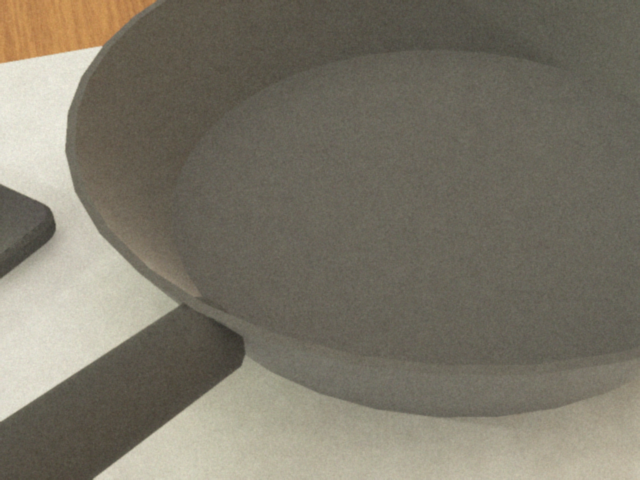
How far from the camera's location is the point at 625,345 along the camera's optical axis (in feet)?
0.916

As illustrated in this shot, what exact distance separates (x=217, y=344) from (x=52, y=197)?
13.8 cm

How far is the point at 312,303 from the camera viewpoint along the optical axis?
29.7 cm

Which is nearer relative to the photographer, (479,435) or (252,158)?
(479,435)

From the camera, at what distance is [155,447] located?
0.263 m

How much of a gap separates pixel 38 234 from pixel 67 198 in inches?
1.11

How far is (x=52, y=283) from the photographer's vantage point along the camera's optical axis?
12.33 inches

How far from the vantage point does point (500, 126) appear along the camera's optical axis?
14.29 inches

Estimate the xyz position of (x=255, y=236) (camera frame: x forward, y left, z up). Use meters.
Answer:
(0.321, 0.021, 0.001)

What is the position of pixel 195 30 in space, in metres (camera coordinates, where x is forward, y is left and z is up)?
(0.369, 0.047, 0.079)

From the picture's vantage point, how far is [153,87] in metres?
0.349

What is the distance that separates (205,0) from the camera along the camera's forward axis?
0.372 meters

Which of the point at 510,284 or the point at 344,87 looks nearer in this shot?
the point at 510,284

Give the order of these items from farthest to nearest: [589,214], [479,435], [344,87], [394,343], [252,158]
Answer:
[344,87], [252,158], [589,214], [394,343], [479,435]

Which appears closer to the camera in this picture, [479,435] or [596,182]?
[479,435]

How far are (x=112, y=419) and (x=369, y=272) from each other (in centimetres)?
11.6

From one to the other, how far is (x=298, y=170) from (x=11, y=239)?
0.100 meters

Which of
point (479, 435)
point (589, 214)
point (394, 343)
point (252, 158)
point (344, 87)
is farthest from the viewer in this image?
point (344, 87)

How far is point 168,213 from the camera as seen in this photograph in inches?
12.95

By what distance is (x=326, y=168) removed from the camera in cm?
34.7

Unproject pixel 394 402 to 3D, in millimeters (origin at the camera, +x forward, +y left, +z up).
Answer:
(257, -20, -43)

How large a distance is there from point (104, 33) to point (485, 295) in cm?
152.3

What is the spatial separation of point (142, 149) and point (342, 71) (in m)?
0.101
